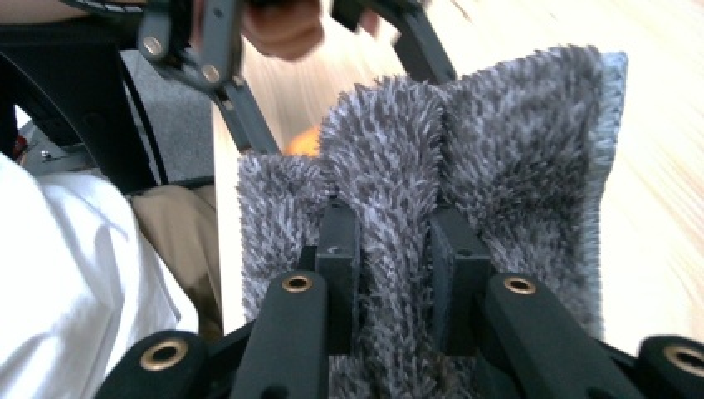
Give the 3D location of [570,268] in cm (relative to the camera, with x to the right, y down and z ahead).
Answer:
(5.9, 1.8, 9.7)

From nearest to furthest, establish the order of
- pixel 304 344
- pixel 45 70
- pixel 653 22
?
pixel 304 344, pixel 653 22, pixel 45 70

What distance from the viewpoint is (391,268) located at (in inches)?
3.22

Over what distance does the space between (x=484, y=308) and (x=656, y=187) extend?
0.25 m

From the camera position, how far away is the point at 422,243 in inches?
3.34

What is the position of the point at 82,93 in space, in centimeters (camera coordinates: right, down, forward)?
(-30.2, -12.0, 40.1)

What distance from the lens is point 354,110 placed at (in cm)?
8.4

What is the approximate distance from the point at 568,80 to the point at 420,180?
0.135 feet

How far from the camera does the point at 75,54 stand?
0.36 metres

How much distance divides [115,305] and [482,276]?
0.940 ft

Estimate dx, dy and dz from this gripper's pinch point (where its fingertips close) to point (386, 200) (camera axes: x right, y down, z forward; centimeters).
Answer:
(-0.1, -0.8, -2.8)

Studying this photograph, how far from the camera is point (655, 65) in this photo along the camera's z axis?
311 mm

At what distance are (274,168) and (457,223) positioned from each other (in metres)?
0.05

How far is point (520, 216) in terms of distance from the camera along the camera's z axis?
94 mm

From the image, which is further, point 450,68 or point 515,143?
point 450,68

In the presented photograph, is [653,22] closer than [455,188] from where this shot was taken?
No

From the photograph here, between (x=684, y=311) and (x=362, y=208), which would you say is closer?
(x=362, y=208)

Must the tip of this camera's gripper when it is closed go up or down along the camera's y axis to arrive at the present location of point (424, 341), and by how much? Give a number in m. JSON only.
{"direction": "down", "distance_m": 0.024}

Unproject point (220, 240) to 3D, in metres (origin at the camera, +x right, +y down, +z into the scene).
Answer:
(-0.087, 0.026, 0.239)

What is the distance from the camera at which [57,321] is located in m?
0.23

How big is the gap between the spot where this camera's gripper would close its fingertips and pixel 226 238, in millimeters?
158

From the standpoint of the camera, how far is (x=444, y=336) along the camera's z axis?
3.04 inches

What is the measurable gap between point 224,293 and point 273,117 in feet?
0.50

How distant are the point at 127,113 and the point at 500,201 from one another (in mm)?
480

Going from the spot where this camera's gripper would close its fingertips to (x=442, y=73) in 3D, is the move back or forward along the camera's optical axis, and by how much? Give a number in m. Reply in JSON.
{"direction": "forward", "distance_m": 0.038}

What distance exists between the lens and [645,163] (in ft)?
0.83

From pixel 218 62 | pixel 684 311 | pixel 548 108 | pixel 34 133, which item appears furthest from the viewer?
pixel 34 133
